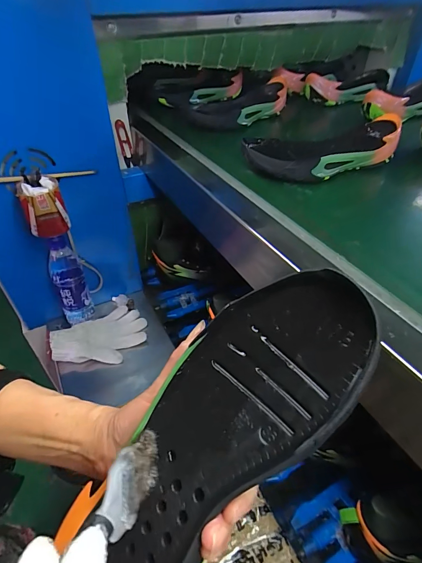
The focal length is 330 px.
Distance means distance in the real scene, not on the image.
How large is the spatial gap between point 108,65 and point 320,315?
1.969 feet

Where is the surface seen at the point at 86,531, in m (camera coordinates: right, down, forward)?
(-0.063, 0.127, 0.167)

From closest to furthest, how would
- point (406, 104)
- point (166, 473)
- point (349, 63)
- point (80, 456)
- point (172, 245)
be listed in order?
1. point (166, 473)
2. point (80, 456)
3. point (406, 104)
4. point (172, 245)
5. point (349, 63)

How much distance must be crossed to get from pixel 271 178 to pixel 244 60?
1.207ft

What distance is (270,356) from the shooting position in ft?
0.70

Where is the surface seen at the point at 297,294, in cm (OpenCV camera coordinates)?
(5.4, 0.8, 20.5)

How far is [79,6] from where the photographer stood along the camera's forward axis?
0.50 metres

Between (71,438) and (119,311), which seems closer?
(71,438)

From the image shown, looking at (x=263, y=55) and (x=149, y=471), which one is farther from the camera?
(x=263, y=55)

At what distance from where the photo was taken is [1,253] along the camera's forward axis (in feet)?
2.10

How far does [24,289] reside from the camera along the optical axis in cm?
71.1

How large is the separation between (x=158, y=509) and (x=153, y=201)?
622mm

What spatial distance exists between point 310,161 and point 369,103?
0.31 meters

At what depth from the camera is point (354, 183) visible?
19.26 inches

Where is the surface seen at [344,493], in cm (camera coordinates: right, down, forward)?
(21.6, 34.3, 53.6)

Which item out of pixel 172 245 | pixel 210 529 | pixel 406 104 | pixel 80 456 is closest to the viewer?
pixel 210 529

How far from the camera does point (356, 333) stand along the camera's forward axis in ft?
0.60

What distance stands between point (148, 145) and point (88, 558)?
2.120 ft

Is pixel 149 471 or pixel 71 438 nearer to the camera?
pixel 149 471

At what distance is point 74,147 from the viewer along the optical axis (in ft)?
2.55

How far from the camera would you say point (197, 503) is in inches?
7.91

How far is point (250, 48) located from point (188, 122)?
0.20 metres

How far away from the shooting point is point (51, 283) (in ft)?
2.31
